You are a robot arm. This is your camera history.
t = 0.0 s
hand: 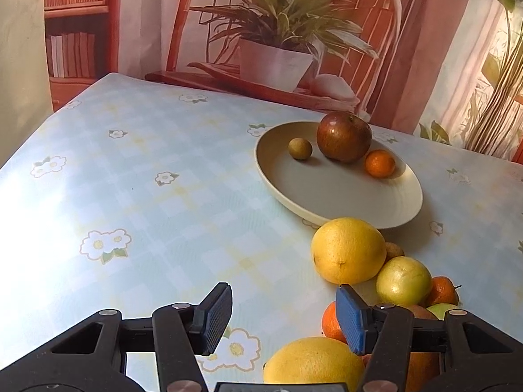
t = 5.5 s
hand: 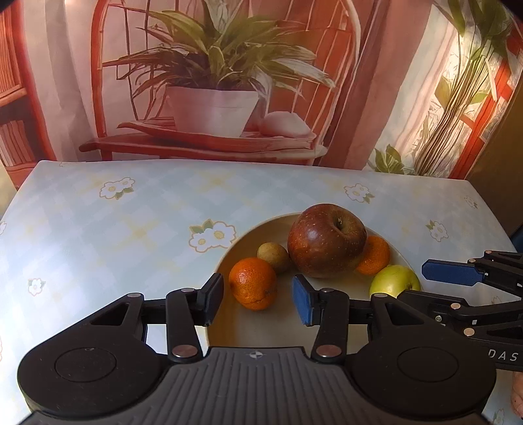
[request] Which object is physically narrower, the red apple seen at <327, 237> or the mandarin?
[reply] The mandarin
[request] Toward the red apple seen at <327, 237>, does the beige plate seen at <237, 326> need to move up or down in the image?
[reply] Up
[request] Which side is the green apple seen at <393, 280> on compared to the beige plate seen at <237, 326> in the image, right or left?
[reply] Right
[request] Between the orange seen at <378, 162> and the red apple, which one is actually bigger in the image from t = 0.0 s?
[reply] The red apple
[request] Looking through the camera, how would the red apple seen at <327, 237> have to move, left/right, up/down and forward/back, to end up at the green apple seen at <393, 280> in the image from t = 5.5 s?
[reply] 59 mm right, 35 mm down, 2 mm back
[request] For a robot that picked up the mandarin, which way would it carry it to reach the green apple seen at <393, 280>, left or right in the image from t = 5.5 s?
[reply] Right
